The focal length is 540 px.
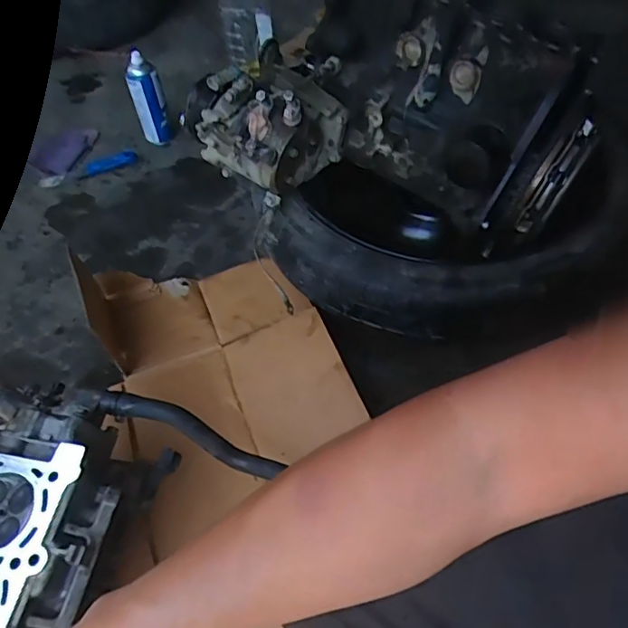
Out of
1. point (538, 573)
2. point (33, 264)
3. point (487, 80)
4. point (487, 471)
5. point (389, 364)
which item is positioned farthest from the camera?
point (33, 264)

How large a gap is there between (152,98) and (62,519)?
89.4cm

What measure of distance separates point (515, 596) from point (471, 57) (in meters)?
0.660

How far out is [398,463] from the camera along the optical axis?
0.266 m

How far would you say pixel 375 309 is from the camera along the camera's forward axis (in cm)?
77.7

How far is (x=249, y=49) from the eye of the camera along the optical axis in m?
1.274

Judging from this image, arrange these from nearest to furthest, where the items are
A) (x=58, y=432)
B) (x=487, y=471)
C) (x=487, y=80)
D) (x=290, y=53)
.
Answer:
1. (x=487, y=471)
2. (x=58, y=432)
3. (x=487, y=80)
4. (x=290, y=53)

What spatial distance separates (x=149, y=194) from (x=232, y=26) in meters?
0.441

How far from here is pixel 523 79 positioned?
2.306 feet

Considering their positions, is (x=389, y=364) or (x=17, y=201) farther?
(x=17, y=201)

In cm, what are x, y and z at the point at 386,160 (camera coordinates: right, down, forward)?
(11.5, -24.2, 85.5)

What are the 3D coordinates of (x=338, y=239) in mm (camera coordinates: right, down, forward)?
(37, -110, 802)

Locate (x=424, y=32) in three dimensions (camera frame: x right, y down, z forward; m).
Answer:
(0.153, -0.390, 0.751)

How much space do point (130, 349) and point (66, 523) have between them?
1.171 feet

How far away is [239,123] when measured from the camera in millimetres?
753

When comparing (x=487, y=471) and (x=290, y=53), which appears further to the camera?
(x=290, y=53)

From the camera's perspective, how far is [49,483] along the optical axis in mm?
534

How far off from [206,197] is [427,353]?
0.565 meters

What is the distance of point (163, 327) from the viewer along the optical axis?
0.888m

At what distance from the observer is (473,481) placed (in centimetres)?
26.6

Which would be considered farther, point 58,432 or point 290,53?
point 290,53

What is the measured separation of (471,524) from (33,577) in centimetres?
41.6

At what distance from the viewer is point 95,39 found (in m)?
1.789
